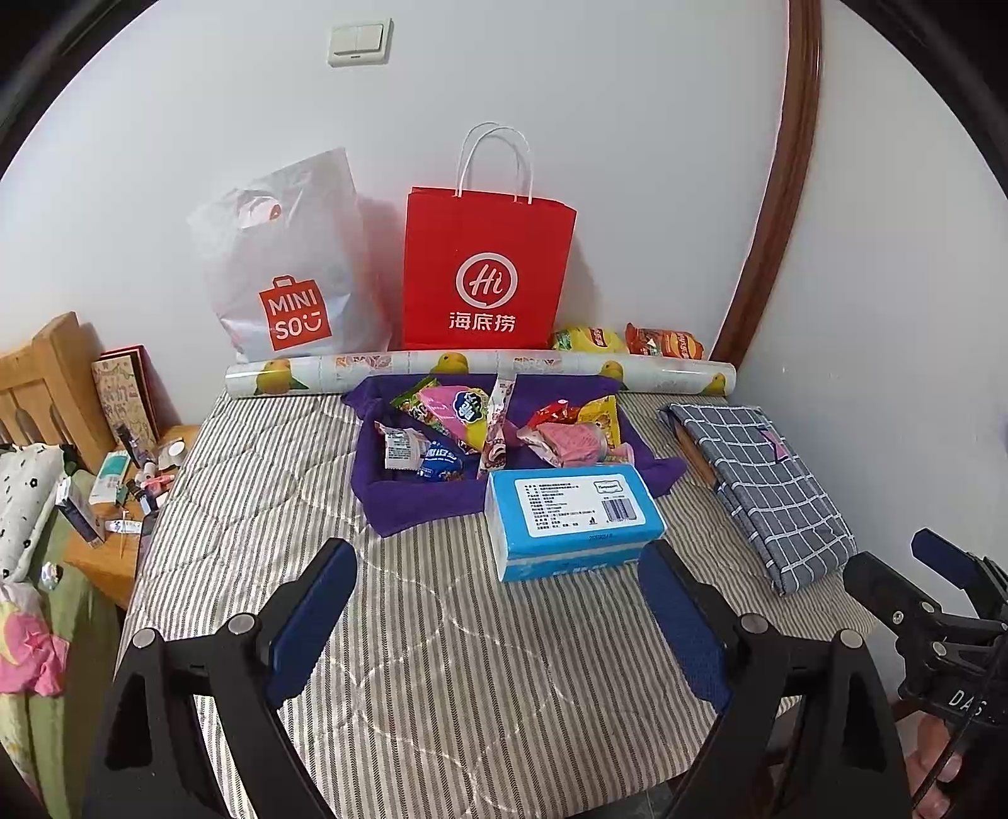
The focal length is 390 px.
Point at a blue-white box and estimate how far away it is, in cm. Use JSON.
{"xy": [554, 521], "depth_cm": 32.2}
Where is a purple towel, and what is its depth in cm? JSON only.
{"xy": [397, 501], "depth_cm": 35.4}
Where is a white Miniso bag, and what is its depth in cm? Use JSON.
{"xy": [281, 251], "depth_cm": 38.3}
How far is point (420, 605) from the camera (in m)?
0.305
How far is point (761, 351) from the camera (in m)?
0.695
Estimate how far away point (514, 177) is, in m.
0.503
